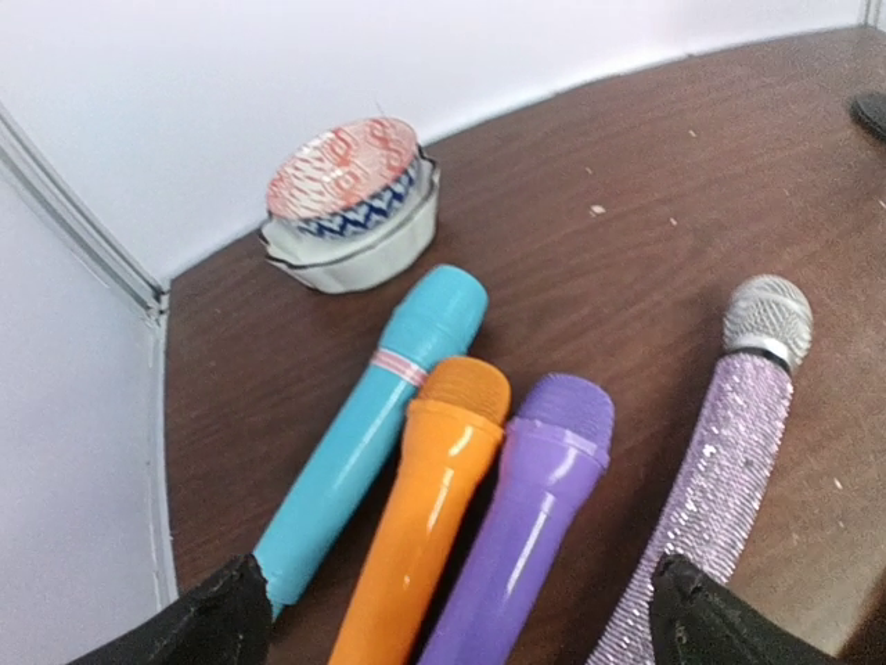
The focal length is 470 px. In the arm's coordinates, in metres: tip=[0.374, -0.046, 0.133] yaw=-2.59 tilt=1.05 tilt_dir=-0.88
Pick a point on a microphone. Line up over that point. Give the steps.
Microphone: pixel (453, 435)
Spot straight below the gripper: (515, 608)
Error right in the picture ~ -0.022 m
Error up in the picture ~ 0.073 m
Picture right, in the arm's axes = (cos(yaw), sin(yaw)) = (cos(-2.59), sin(-2.59)) = (-0.852, -0.524)
Picture up, in the arm's axes = (-sin(yaw), cos(yaw)) = (0.524, -0.852)
Move = error right * picture right + error up * picture up = -0.022 * (-0.852, -0.524) + 0.073 * (0.524, -0.852) = (0.057, -0.051) m
New position = tip + move = (0.374, -0.046) + (0.057, -0.051) = (0.431, -0.097) m
Length of the move = sqrt(0.057**2 + (-0.051)**2) = 0.076 m
Lined up before the move (within 0.02 m)? 0.076 >= 0.02, so no
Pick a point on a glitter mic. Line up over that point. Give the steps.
Glitter mic: pixel (712, 506)
Spot straight below the gripper: (515, 608)
Error right in the picture ~ 0.083 m
Error up in the picture ~ 0.030 m
Picture right, in the arm's axes = (cos(yaw), sin(yaw)) = (cos(-2.59), sin(-2.59)) = (-0.852, -0.524)
Picture up, in the arm's axes = (-sin(yaw), cos(yaw)) = (0.524, -0.852)
Move = error right * picture right + error up * picture up = 0.083 * (-0.852, -0.524) + 0.030 * (0.524, -0.852) = (-0.055, -0.069) m
New position = tip + move = (0.374, -0.046) + (-0.055, -0.069) = (0.319, -0.115) m
Length of the move = sqrt((-0.055)**2 + (-0.069)**2) = 0.088 m
Lined up before the move (within 0.02 m)? 0.088 >= 0.02, so no
